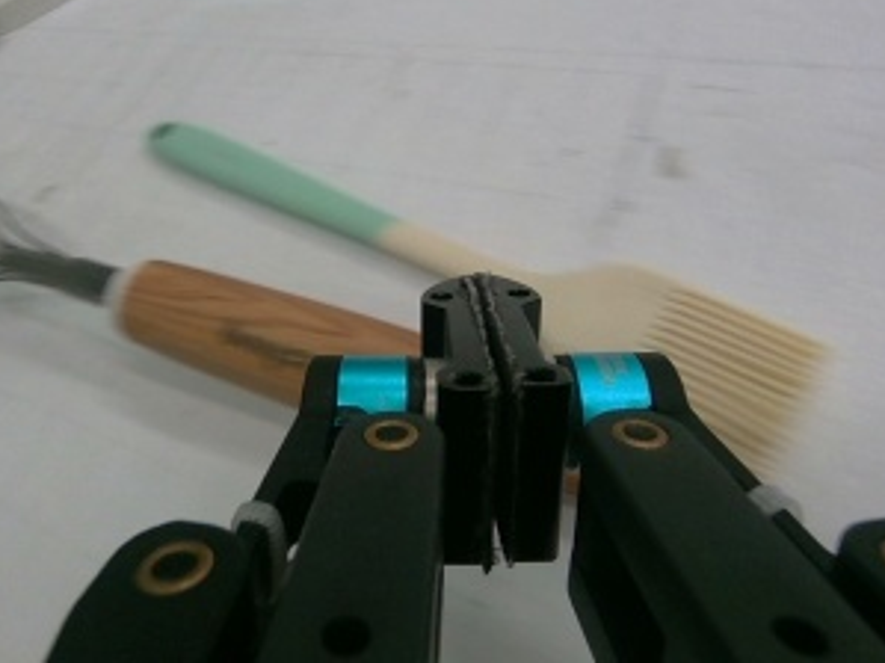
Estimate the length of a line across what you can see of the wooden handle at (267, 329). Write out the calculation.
Actual size: about 2.2 cm
Endpoints: (251, 390), (279, 290)
Size in pixels = sqrt((279 - 251)^2 + (390 - 290)^2) = 104 px
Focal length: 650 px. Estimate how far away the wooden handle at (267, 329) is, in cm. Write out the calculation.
Depth = focal length * actual size / size in pixels = 650 * 2.2 / 104 = 13.8 cm
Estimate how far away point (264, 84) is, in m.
0.221
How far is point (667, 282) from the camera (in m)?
0.135
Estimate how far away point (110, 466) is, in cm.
15.2
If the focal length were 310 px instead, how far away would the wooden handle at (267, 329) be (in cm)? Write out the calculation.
Depth = focal length * actual size / size in pixels = 310 * 2.2 / 104 = 6.6 cm
